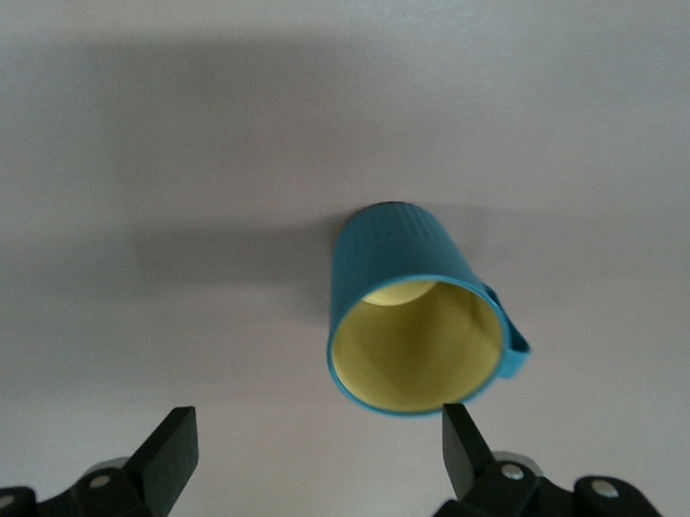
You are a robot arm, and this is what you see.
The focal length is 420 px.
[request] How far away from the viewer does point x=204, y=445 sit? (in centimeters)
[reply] 34.1 cm
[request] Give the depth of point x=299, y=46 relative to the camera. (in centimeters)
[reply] 20.9 cm
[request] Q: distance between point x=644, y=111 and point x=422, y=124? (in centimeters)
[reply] 12.4 cm
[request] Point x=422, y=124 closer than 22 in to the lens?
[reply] yes
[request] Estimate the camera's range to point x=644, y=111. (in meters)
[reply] 0.230 m
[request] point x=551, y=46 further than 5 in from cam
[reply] yes
